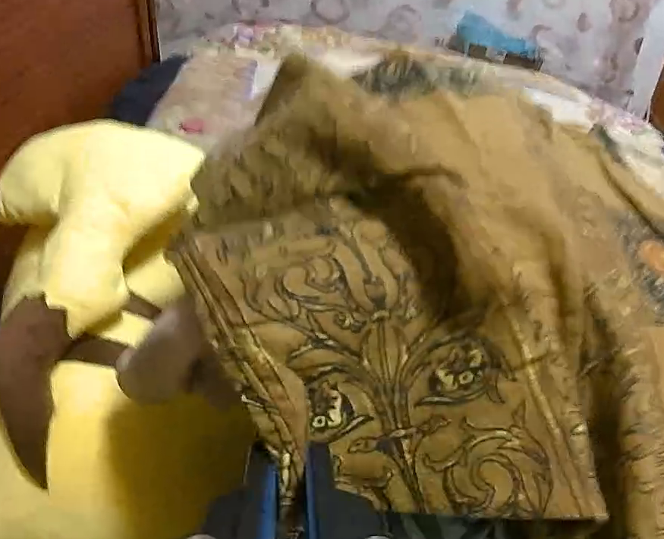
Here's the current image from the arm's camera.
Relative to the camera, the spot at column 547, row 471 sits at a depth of 107 millimeters.
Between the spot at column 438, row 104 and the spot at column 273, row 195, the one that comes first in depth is the spot at column 273, row 195.
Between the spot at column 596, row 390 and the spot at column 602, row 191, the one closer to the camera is the spot at column 596, row 390.
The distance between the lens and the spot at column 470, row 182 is 163 millimeters.
